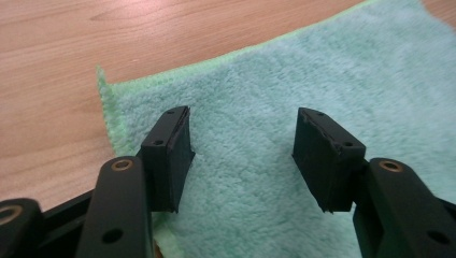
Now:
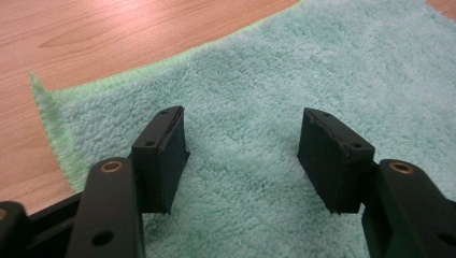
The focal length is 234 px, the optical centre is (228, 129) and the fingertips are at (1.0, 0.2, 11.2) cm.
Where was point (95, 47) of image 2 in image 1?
[142, 26]
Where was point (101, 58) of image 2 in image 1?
[148, 37]
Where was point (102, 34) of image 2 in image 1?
[149, 14]
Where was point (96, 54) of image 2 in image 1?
[143, 32]
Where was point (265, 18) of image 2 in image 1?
[303, 28]
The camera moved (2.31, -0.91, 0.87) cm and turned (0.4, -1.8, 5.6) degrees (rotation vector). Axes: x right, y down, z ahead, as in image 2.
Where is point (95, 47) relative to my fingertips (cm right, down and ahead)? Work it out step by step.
Same point in image 1: (142, 26)
Lens distortion: small
With the camera's turn undone = (142, 26) rotated by (-0.4, 1.8, -5.6) degrees = (141, 38)
Parallax in x = 141 − 95 = 46 px
Pixels from centre = 141 − 228 = -87 px
Depth = (focal length × move right − pixels from centre × move ahead) / parallax = (234 × 2.31 − (-87) × 0.87) / 46 = (540.54 − (-75.69)) / 46 = 616.23 / 46 = 13.4 cm
Right of the camera = (x − centre x) × depth / focal length = (95 − 228) × 13.4 / 234 = -7.6 cm
Down from the camera = (y − centre y) × depth / focal length = (47 − 129) × 13.4 / 234 = -4.7 cm
From the fingertips = (right, down, depth) − fingertips = (-7.6, -4.7, 13.4) − (1.0, 0.2, 11.2) = (-8.6, -4.9, 2.2) cm
Between the fingers? no
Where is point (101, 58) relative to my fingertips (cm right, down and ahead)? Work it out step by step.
Same point in image 1: (148, 37)
Lens distortion: small
With the camera's turn undone = (148, 37) rotated by (-0.4, 1.8, -5.6) degrees = (148, 48)
Parallax in x = 148 − 101 = 47 px
Pixels from centre = 148 − 228 = -80 px
Depth = (focal length × move right − pixels from centre × move ahead) / parallax = (234 × 2.31 − (-80) × 0.87) / 47 = (540.54 − (-69.6)) / 47 = 610.14 / 47 = 13.0 cm
Right of the camera = (x − centre x) × depth / focal length = (101 − 228) × 13.0 / 234 = -7.1 cm
Down from the camera = (y − centre y) × depth / focal length = (58 − 129) × 13.0 / 234 = -3.9 cm
From the fingertips = (right, down, depth) − fingertips = (-7.1, -3.9, 13.0) − (1.0, 0.2, 11.2) = (-8.1, -4.1, 1.8) cm
Between the fingers? no
